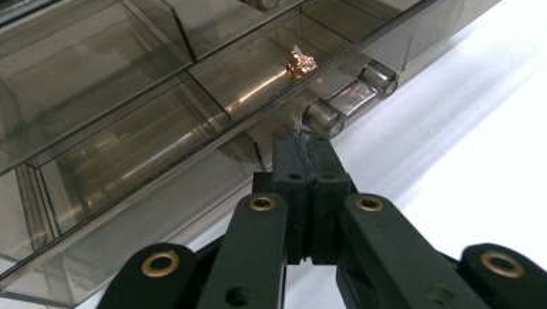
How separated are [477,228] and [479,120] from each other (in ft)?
0.190

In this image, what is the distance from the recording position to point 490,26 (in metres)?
0.187

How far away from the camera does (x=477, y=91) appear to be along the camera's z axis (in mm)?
161

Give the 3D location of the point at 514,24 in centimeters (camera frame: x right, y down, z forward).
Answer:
(14.7, -7.9, 18.5)

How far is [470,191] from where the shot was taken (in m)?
0.133

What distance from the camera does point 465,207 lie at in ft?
0.424

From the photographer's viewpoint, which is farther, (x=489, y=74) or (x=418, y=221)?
(x=489, y=74)

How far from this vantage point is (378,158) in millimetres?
148

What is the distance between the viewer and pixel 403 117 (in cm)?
15.9

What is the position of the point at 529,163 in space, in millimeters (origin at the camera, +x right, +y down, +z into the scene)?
(114, 4, 136)

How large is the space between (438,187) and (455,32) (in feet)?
0.336

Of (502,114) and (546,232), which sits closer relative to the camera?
(546,232)

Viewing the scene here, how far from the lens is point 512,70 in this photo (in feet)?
0.544

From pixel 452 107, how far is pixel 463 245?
73 millimetres

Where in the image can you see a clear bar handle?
(348, 96)

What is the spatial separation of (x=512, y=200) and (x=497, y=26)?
0.119 m

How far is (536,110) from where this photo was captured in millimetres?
150

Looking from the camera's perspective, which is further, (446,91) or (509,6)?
(509,6)
